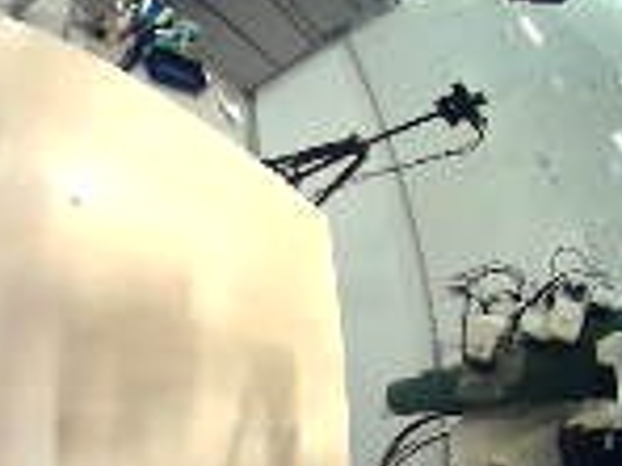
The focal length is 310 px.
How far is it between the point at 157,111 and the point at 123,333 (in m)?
0.346

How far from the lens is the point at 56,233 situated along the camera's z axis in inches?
9.46

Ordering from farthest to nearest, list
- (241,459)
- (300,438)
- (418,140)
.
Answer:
1. (418,140)
2. (300,438)
3. (241,459)

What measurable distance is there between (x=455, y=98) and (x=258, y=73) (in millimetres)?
1530

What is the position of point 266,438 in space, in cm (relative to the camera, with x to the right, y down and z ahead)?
(-5.4, 28.7, 37.6)

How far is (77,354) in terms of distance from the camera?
0.210 m

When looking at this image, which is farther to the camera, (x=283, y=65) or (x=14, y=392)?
(x=283, y=65)

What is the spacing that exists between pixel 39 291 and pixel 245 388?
28.6 centimetres

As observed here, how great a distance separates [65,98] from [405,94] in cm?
137.9

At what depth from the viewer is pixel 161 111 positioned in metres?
0.457

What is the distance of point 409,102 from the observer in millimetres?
1384

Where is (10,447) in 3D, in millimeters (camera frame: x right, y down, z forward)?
(-217, 139, 123)

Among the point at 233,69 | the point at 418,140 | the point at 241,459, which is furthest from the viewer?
the point at 233,69

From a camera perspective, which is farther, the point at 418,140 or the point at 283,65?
the point at 283,65

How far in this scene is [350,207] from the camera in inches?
54.00

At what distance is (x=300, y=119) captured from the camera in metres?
1.722

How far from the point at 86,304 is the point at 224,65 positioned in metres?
2.022

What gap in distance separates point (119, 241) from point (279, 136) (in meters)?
1.555

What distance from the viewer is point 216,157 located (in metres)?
0.534

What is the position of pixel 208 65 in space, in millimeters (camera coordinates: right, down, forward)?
(-569, -1076, 1867)

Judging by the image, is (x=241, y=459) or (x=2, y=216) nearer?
(x=2, y=216)

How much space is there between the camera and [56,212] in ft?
0.816

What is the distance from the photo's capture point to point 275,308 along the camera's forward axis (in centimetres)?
51.5
